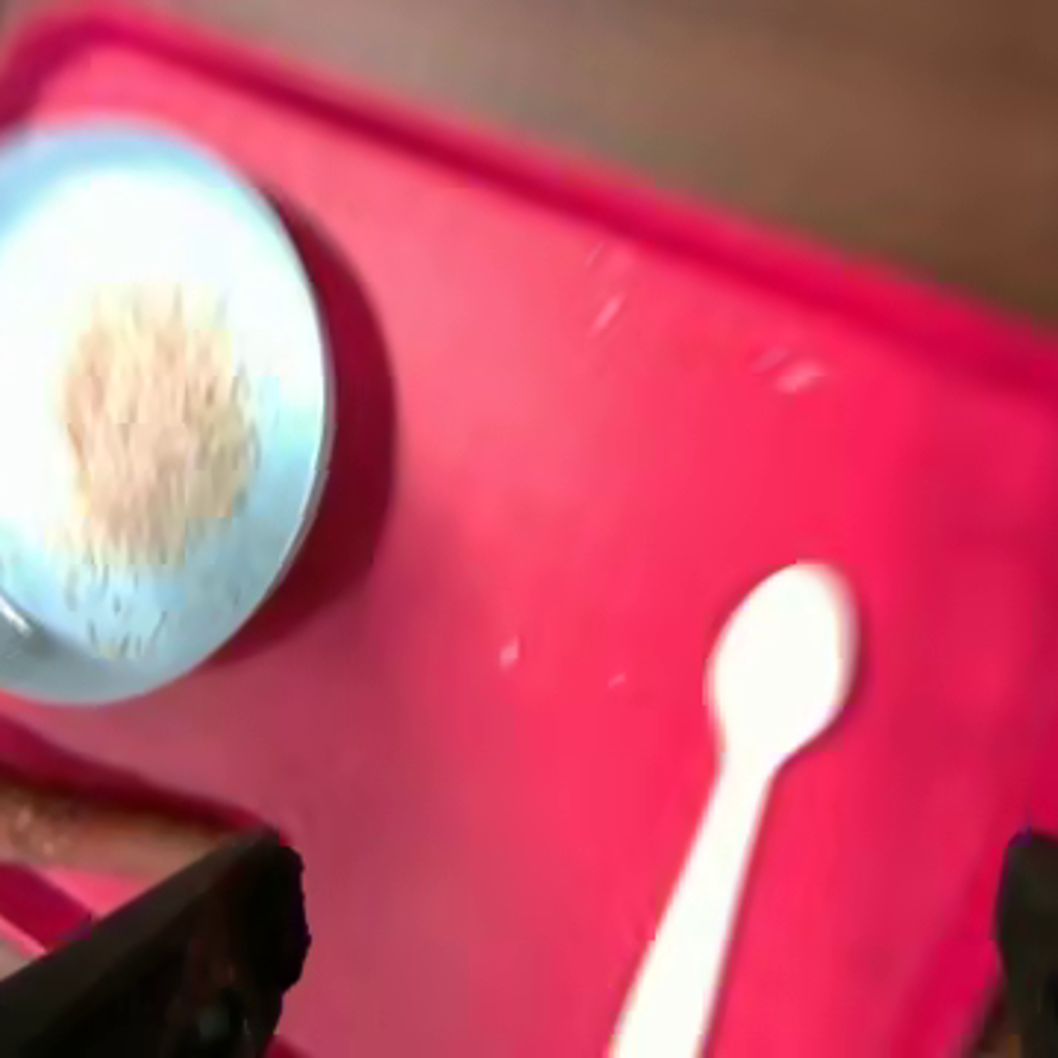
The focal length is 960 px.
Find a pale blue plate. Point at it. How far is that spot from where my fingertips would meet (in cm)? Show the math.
Where the fingertips would meet: pixel (644, 876), depth ≈ 9.5 cm
Pale blue plate: pixel (104, 204), depth ≈ 31.5 cm
Ahead = object depth - fingertip depth = 31.5 - 9.5 = 22.0 cm
Right of the fingertips ≈ -18.0 cm
Down from the fingertips ≈ -14.2 cm
Straight-line distance = √(ahead² + right² + down²) = √(22.0² + (-18.0)² + (-14.2)²) = 31.8 cm
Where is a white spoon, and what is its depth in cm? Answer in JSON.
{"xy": [783, 659], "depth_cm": 25.8}
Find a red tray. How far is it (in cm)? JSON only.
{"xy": [665, 407], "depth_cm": 27.4}
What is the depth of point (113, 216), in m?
0.315
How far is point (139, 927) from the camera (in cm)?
7.0
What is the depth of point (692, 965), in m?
0.266
